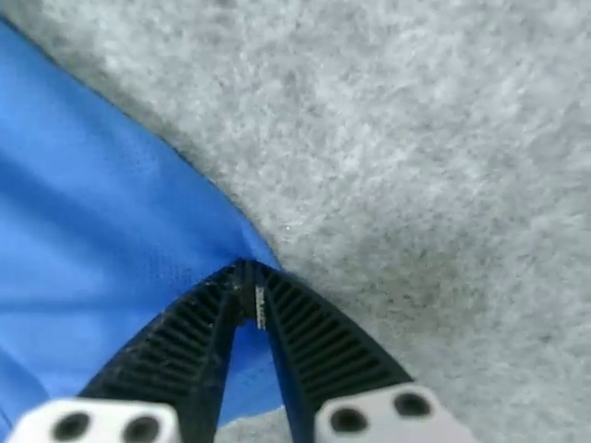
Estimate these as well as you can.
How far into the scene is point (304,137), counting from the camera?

100 millimeters

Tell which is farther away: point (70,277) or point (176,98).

Point (70,277)

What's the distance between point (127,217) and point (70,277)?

26 millimeters

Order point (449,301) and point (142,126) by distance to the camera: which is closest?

Point (142,126)

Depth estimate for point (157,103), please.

99 millimeters

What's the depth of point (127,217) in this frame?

111 millimeters

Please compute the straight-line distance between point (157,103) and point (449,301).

95 millimeters

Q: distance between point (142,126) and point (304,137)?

39 millimeters

